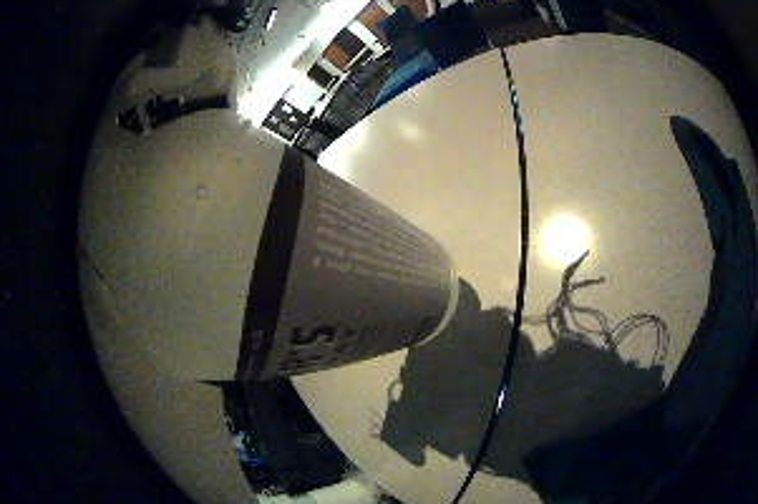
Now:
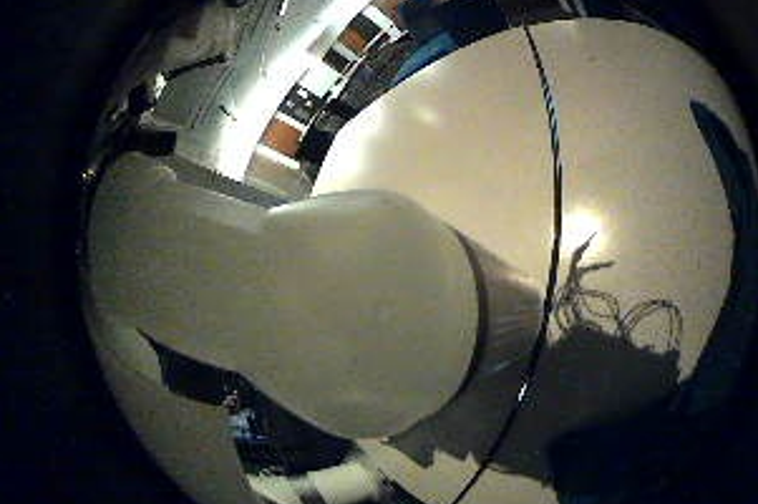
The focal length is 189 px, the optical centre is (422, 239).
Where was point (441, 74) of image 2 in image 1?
[423, 95]
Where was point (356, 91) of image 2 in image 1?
[340, 110]
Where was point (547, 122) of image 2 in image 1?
[519, 143]
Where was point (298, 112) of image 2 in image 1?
[282, 127]
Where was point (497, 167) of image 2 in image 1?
[471, 190]
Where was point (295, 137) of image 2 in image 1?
[280, 152]
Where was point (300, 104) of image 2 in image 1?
[285, 120]
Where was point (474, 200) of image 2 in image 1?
[451, 222]
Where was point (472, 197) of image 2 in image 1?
[449, 220]
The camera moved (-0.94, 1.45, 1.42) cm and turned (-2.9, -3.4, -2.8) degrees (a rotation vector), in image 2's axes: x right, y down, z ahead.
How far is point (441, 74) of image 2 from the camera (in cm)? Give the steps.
Match in image 1: (423, 95)
Lens distortion: too large to triangulate
Estimated depth ≈ 35.8 cm
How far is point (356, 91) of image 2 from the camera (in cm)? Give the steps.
Match in image 1: (340, 110)
Lens distortion: too large to triangulate
Estimated depth ≈ 295.2 cm
